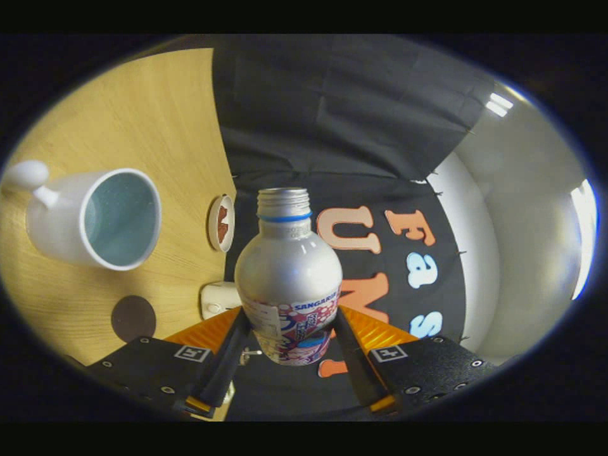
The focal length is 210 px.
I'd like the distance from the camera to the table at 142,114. 17.4 centimeters
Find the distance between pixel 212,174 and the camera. 53.9 centimeters
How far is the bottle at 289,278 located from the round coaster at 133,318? 25.8 centimeters
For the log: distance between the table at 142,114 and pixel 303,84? 58.5 centimeters
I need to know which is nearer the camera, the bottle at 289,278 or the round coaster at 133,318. The bottle
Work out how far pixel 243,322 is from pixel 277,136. 82.8 centimeters
